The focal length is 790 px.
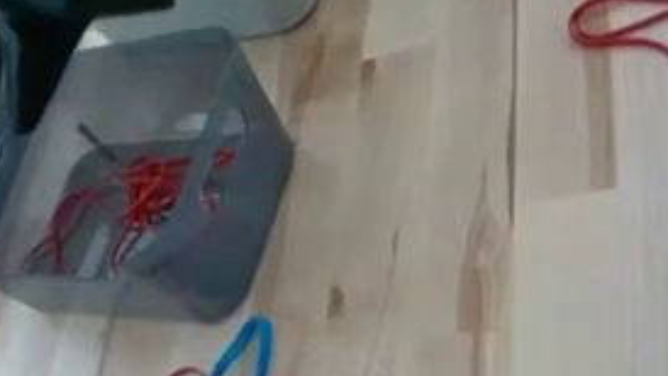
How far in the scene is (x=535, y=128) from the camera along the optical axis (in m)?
0.393

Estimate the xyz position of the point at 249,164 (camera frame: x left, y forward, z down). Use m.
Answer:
(0.044, 0.410, -0.011)

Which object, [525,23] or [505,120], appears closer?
[505,120]

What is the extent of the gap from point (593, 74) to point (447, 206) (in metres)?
0.092

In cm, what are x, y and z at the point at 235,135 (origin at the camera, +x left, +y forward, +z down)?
(5.1, 40.4, -2.6)

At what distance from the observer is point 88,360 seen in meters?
0.433

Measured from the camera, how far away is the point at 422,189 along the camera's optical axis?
0.402 m

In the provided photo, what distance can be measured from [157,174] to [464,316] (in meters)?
0.218

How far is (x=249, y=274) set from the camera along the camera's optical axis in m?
0.411

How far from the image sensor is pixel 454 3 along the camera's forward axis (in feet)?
1.525

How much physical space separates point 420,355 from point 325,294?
0.204ft

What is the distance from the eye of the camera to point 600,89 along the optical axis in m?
0.391

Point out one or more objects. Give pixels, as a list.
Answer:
- smoky basket (154,201)

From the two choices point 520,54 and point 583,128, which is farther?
point 520,54

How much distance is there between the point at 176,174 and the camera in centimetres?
47.2

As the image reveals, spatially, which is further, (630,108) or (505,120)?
(505,120)

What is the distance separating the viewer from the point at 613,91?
1.270 ft

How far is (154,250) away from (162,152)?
15.2cm
